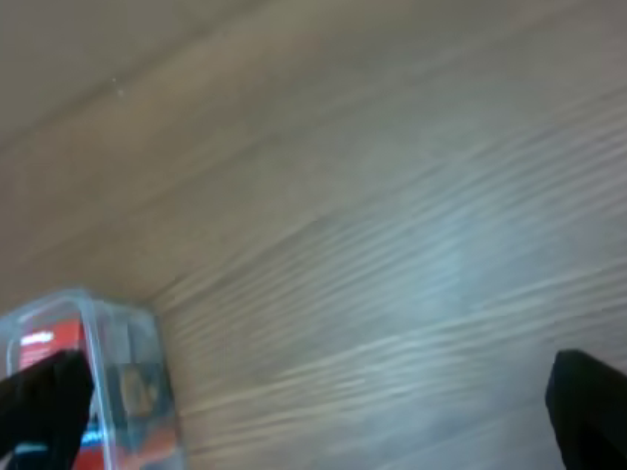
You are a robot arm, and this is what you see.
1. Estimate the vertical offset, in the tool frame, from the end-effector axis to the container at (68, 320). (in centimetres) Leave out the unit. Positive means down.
20.0
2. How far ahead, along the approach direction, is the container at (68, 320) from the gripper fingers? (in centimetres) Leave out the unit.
26.6
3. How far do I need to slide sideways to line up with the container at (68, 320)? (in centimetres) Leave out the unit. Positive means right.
-21.7
